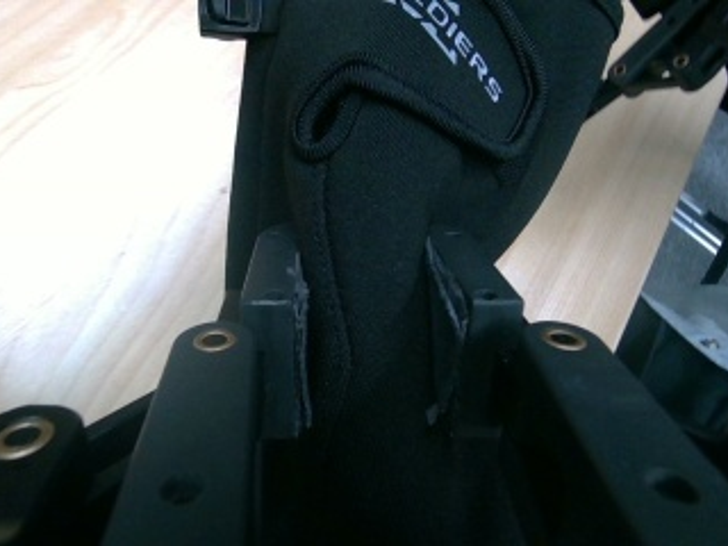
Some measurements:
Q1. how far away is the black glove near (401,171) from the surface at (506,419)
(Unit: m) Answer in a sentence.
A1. In the real scene, the surface at (506,419) and the black glove near (401,171) are separated by 0.047 m, point to point.

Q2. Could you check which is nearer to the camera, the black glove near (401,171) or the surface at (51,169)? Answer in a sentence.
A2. Comparing the black glove near (401,171) with the surface at (51,169), the nearer to the camera is the black glove near (401,171).

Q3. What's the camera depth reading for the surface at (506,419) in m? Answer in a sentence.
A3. The surface at (506,419) has a depth from the camera of 0.080 m.

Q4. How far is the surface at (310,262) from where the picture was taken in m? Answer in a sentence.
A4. The distance between the lens and the surface at (310,262) is 0.091 m.

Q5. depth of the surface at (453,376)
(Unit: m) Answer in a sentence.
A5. The surface at (453,376) sits 0.086 m from the camera.

